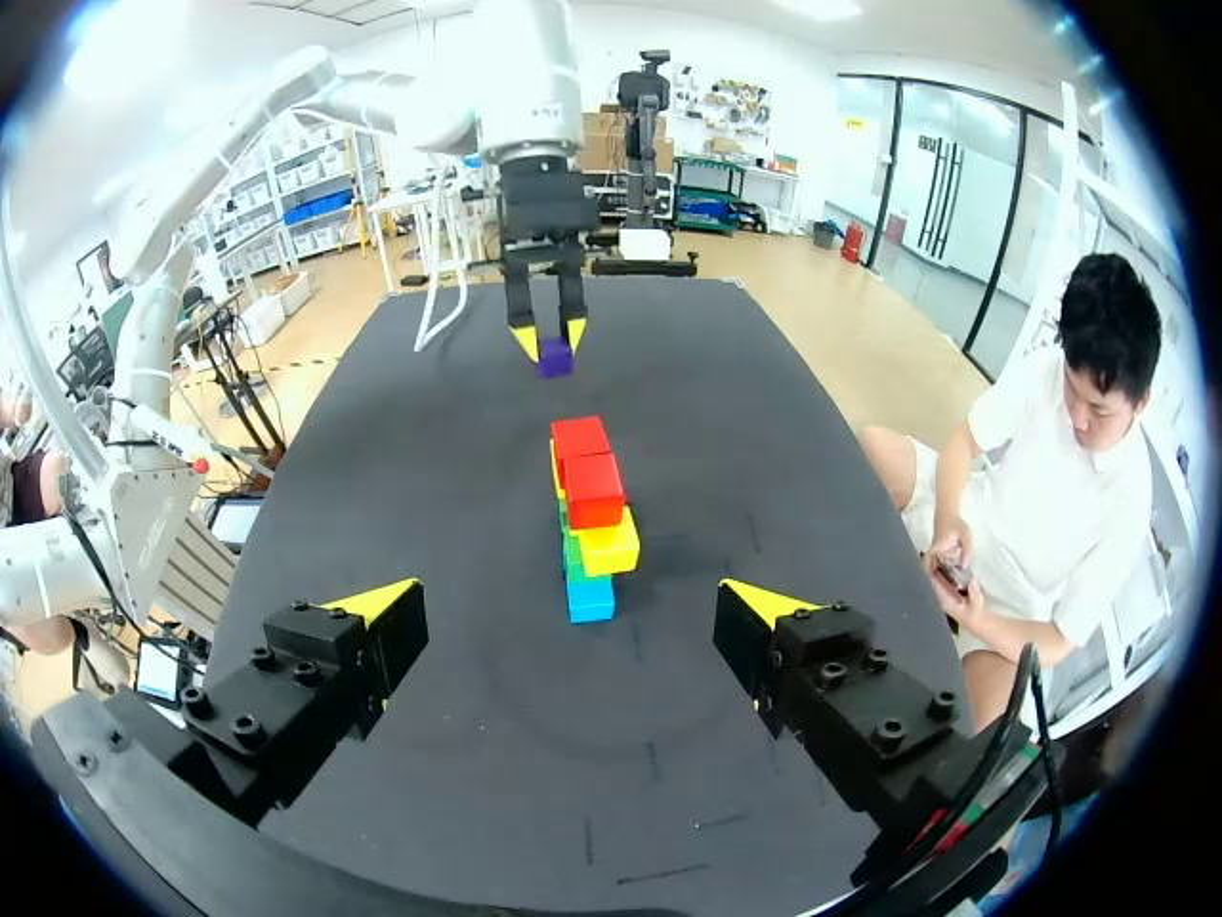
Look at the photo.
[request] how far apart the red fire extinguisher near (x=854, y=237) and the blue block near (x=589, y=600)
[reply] Around 4.726 meters
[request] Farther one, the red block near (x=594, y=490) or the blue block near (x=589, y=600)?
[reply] The blue block
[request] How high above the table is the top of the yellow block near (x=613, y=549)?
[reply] Around 0.088 meters
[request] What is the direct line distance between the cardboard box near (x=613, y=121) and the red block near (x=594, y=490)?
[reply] Around 4.074 meters
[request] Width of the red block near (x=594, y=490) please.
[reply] Around 0.030 meters
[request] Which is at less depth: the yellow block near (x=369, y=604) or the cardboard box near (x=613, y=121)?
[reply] The yellow block
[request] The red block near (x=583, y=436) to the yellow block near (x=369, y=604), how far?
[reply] Around 0.174 meters
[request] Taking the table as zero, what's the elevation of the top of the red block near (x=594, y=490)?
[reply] Around 0.116 meters
